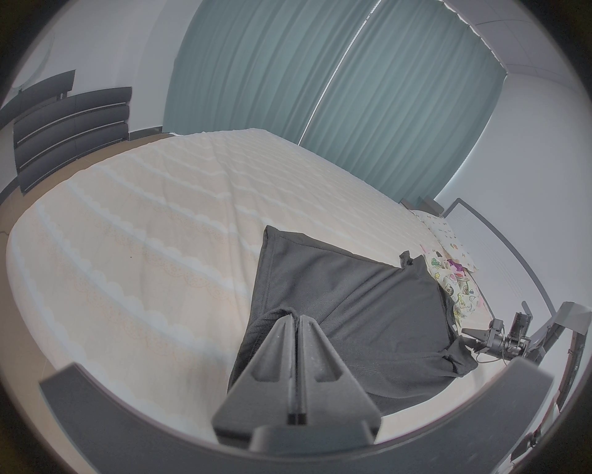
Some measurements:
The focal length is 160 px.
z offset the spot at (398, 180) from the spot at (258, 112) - 0.27 metres.
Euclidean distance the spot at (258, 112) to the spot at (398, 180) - 1.60 metres.
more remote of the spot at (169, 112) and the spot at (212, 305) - The spot at (169, 112).
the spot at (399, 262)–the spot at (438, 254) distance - 0.35 metres.
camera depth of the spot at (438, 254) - 0.56 metres.
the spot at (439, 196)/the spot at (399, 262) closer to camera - The spot at (399, 262).
